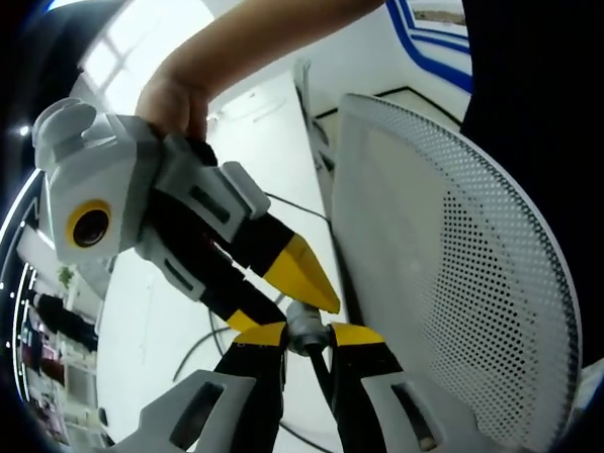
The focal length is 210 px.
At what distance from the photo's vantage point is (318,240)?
37.5 centimetres

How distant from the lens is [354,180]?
9.83 inches

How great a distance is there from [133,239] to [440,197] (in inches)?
8.17

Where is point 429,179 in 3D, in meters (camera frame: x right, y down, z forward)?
(0.093, -0.035, 0.135)

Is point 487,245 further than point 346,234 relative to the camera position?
No

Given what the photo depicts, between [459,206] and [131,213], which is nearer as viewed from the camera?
[131,213]

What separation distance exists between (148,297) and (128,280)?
0.860 ft

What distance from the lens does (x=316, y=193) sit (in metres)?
0.442

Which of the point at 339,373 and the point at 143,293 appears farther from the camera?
the point at 143,293

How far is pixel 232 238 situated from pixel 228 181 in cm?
2.7

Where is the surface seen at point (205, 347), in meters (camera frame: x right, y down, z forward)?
(-0.190, 0.236, 0.341)

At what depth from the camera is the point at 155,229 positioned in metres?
0.108

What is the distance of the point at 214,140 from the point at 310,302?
3.705ft

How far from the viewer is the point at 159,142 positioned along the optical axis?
0.290 feet

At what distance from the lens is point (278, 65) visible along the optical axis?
164.4 centimetres

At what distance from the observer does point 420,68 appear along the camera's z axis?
4.712 ft

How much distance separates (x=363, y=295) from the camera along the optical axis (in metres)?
0.278

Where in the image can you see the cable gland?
(304,326)
